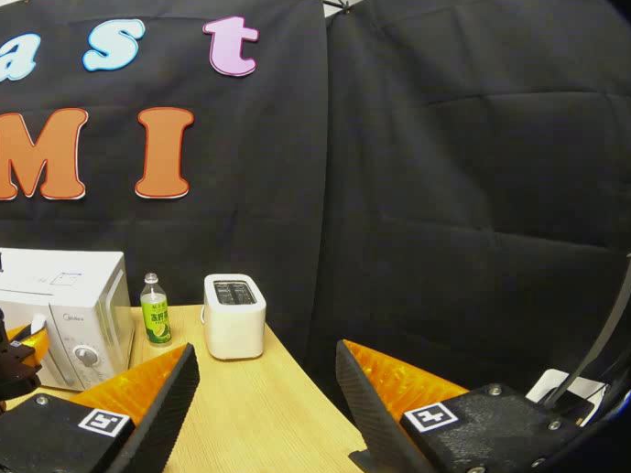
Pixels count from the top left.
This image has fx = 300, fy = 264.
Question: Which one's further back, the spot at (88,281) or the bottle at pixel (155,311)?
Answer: The bottle at pixel (155,311).

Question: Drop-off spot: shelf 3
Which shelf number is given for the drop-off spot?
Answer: The drop-off spot is shelf 3.

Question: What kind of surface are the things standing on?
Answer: A light wooden tabletop.

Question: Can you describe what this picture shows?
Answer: A gripper with orange-lined fingers is in front of a wooden table holding a white microwave, a bottle with a green label and a white toaster-like appliance, with a black cloth and colorful letters behind.

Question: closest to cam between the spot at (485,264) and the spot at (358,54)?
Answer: The spot at (485,264).

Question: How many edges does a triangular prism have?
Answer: A triangular prism has nine edges.

